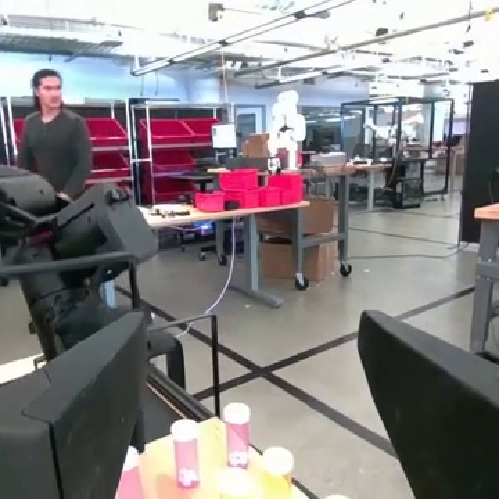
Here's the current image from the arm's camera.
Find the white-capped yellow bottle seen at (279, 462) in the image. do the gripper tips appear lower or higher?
Higher.
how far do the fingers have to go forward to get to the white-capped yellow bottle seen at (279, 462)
7.8 inches.
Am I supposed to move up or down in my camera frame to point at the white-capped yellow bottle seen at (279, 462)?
Down.
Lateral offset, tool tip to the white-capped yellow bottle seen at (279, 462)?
2.0 inches to the right.
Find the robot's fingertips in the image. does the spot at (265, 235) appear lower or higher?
Higher.
